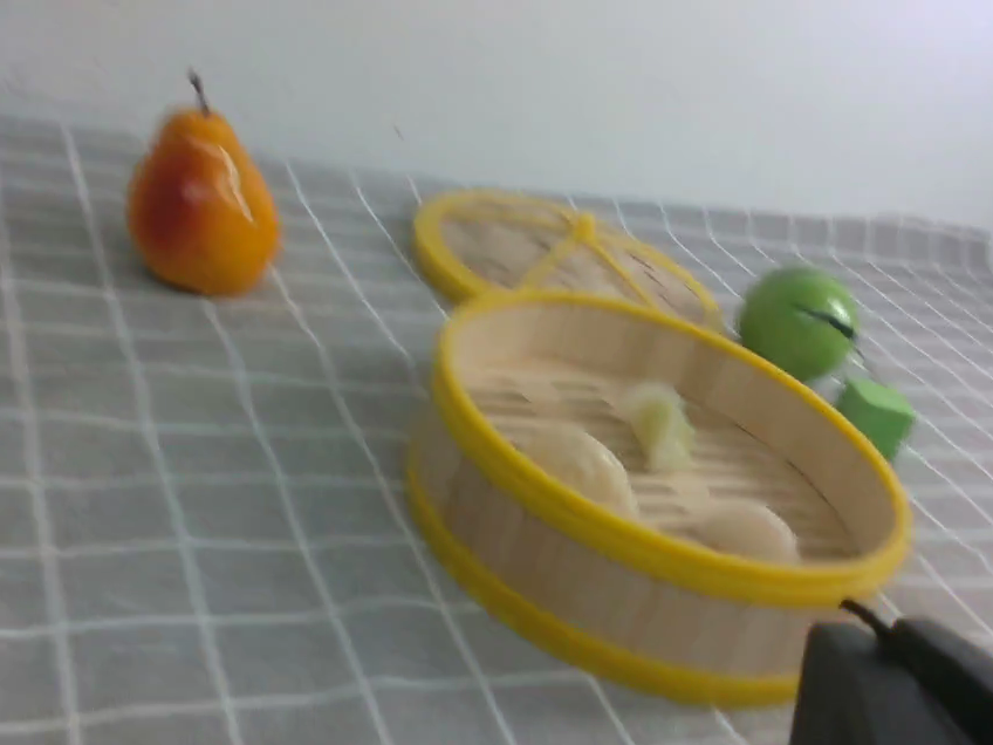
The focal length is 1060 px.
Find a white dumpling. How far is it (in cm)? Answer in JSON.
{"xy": [563, 449], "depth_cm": 47.1}
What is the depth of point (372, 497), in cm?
47.4
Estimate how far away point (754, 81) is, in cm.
91.0
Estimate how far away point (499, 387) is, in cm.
54.4
